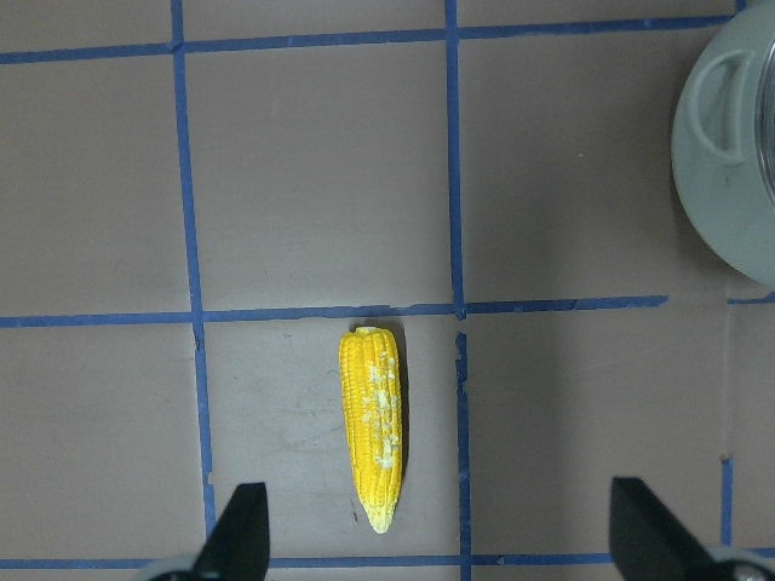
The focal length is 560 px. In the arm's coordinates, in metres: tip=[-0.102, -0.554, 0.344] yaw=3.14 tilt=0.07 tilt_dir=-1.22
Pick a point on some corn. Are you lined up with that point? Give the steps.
Corn: pixel (367, 350)
Where the gripper would land: (417, 337)
Gap right in the image ≈ -0.043 m
Gap up in the image ≈ -0.005 m
Image right, in the arm's axes = (cos(yaw), sin(yaw)) = (cos(3.14), sin(3.14)) = (-1.000, 0.002)
Image up, in the arm's axes = (-sin(yaw), cos(yaw)) = (-0.002, -1.000)
Move = gap right × image right + gap up × image up = -0.043 × (-1.000, 0.002) + (-0.005) × (-0.002, -1.000) = (0.043, 0.005) m
New position = tip + move = (-0.102, -0.554) + (0.043, 0.005) = (-0.059, -0.549) m
Distance to move = √(0.043² + 0.005²) = 0.043 m
Lined up (within 0.02 m)? 0.043 ≥ 0.02, so no
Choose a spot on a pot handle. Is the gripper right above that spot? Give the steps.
Pot handle: pixel (728, 154)
Where the gripper would land: (417, 337)
Gap right in the image ≈ 0.205 m
Gap up in the image ≈ 0.133 m
Image right, in the arm's axes = (cos(yaw), sin(yaw)) = (cos(3.14), sin(3.14)) = (-1.000, 0.002)
Image up, in the arm's axes = (-sin(yaw), cos(yaw)) = (-0.002, -1.000)
Move = gap right × image right + gap up × image up = 0.205 × (-1.000, 0.002) + 0.133 × (-0.002, -1.000) = (-0.205, -0.133) m
New position = tip + move = (-0.102, -0.554) + (-0.205, -0.133) = (-0.307, -0.687) m
Distance to move = √((-0.205)² + (-0.133)²) = 0.244 m
Lined up (within 0.02 m)? 0.244 ≥ 0.02, so no
